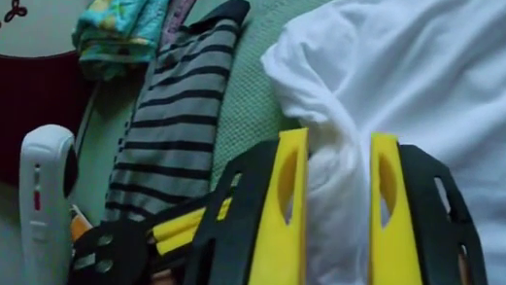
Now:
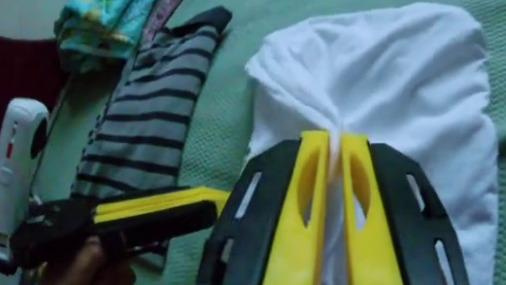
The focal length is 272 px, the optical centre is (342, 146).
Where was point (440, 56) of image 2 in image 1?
[487, 31]
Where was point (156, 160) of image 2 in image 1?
[187, 164]
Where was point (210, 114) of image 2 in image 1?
[237, 112]
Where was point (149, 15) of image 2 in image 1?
[166, 14]
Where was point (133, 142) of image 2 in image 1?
[162, 148]
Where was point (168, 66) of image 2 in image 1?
[189, 66]
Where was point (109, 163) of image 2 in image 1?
[140, 171]
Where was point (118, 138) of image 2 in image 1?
[147, 145]
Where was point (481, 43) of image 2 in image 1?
out of view
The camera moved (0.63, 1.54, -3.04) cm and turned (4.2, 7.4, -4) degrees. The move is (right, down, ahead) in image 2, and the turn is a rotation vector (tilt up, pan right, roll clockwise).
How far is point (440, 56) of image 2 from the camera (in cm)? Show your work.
Same point in image 1: (487, 31)
Lens distortion: too large to triangulate
Depth by eye ≈ 27.1 cm
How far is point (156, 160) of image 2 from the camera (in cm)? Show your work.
Same point in image 1: (187, 164)
Lens distortion: too large to triangulate
Depth by eye ≈ 34.6 cm
